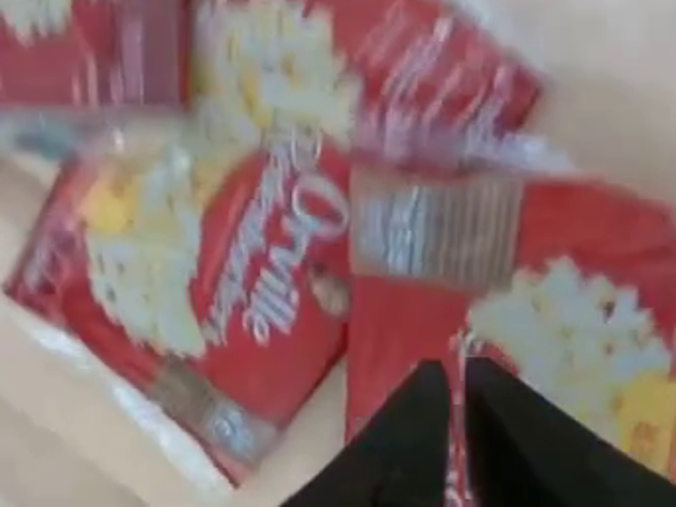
Question: What distance separates the spot at x=332, y=231 from the camera?
Answer: 17.4 centimetres.

Question: farther from camera: the spot at x=367, y=448 or the spot at x=136, y=150?
Answer: The spot at x=136, y=150.

Question: Quick one: the spot at x=259, y=444 or the spot at x=180, y=22, which is farther out from the camera?
Answer: The spot at x=259, y=444.

Question: In this picture, how far from the camera is the spot at x=312, y=342?
Answer: 18.7 centimetres.

Question: Quick one: depth of the spot at x=280, y=468?
Answer: 21.6 centimetres.

